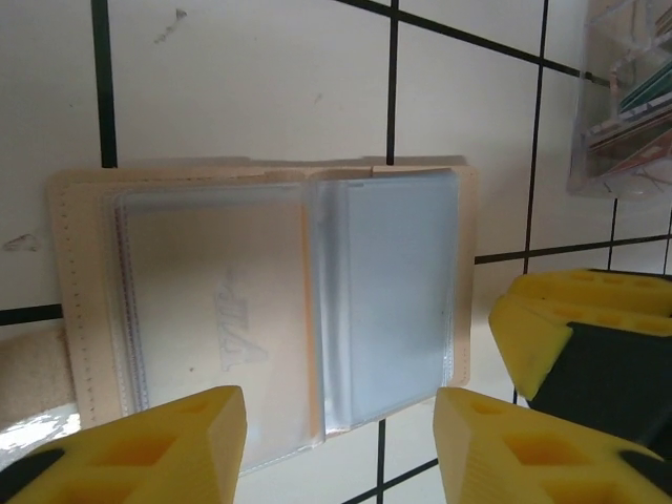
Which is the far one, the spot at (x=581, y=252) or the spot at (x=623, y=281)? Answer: spot at (x=581, y=252)
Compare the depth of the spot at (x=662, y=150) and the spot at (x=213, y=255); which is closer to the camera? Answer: spot at (x=213, y=255)
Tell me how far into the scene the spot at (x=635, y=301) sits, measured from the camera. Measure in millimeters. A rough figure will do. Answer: 163
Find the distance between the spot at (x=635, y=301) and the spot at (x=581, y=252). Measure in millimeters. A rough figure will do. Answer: 102
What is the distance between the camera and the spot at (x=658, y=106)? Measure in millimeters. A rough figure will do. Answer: 203
